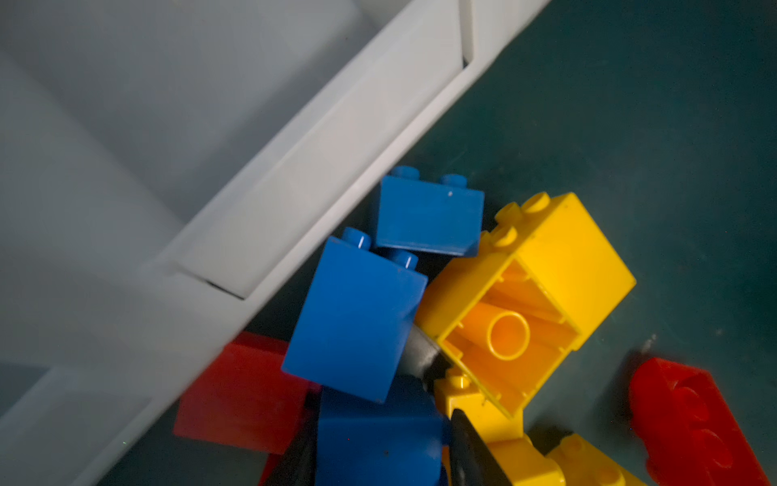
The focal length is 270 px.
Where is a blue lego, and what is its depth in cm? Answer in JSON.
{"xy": [365, 292], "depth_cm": 8.0}
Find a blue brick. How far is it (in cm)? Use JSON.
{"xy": [378, 442], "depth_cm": 7.9}
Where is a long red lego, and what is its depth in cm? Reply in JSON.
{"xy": [684, 422], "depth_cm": 11.5}
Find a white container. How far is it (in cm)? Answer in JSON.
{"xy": [101, 280], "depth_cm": 5.2}
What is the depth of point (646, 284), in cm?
13.1
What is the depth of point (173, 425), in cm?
10.3
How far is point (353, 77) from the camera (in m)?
0.062
